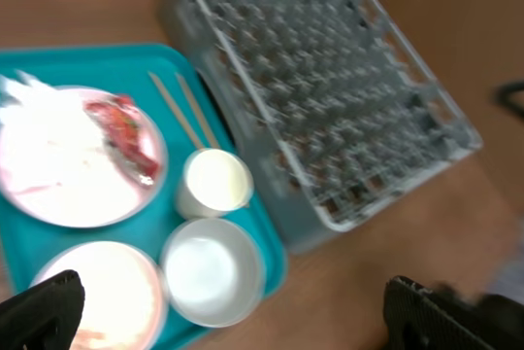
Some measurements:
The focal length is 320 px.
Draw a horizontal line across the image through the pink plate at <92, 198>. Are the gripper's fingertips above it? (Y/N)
N.
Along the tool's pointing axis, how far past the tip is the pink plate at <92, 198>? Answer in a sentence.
The pink plate at <92, 198> lies ahead of the gripper tips, along the gripper axis, by 25.3 centimeters.
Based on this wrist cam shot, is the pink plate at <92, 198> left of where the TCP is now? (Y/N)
Y
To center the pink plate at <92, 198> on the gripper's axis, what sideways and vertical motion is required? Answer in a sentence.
To center the pink plate at <92, 198> on the tool axis, the gripper moves 16.9 centimeters to the left and 11.7 centimeters down.
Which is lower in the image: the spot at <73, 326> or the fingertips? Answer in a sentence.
The spot at <73, 326> is lower in the image.
